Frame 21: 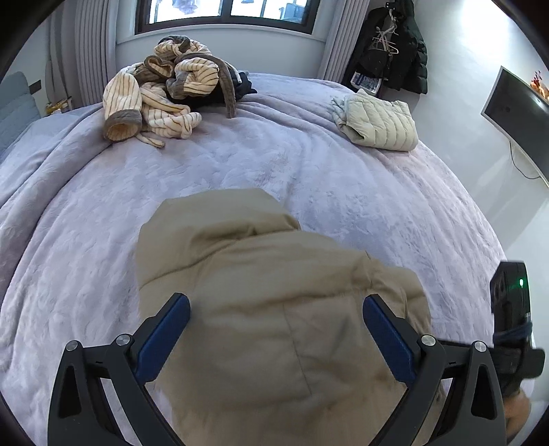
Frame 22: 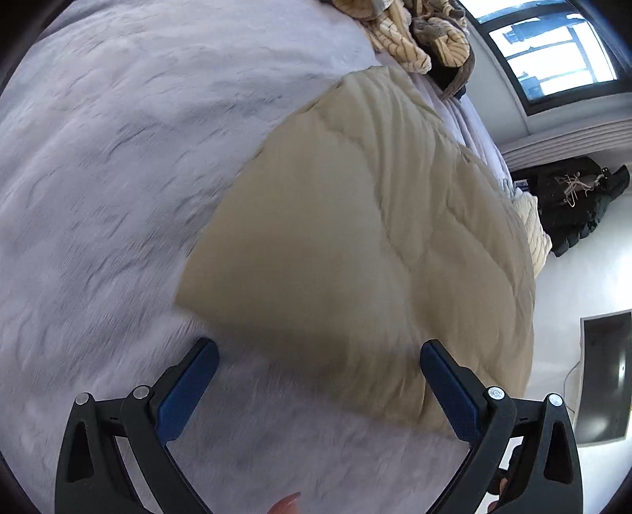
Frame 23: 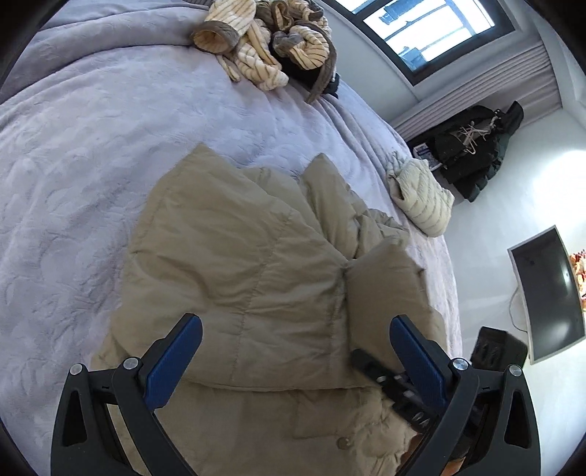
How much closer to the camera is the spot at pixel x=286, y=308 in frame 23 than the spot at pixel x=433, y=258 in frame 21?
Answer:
133mm
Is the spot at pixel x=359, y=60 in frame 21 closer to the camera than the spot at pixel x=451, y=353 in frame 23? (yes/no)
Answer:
no
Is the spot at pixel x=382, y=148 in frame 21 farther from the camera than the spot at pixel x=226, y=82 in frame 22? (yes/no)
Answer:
yes
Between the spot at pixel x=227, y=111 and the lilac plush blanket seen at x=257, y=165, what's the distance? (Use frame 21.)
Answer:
around 244mm
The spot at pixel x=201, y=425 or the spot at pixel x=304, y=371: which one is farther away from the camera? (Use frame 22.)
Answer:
the spot at pixel x=304, y=371
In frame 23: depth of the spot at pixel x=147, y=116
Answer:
around 215mm
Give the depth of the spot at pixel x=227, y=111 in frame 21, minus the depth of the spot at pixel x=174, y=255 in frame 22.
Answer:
398mm
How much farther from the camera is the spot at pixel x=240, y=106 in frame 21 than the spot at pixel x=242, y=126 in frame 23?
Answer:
238mm
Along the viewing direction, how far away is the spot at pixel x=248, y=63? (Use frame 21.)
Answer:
around 1138mm
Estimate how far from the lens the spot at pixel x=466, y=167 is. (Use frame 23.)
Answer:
around 1193mm
